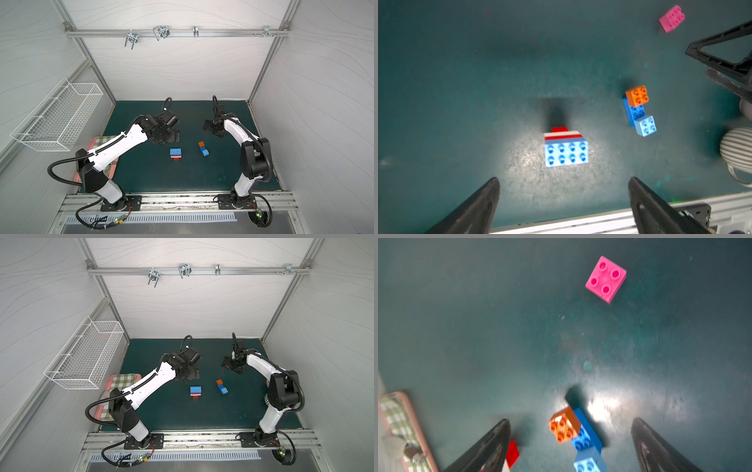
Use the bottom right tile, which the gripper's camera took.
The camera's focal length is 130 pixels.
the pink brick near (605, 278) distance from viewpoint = 15 centimetres
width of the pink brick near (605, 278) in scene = 3 centimetres
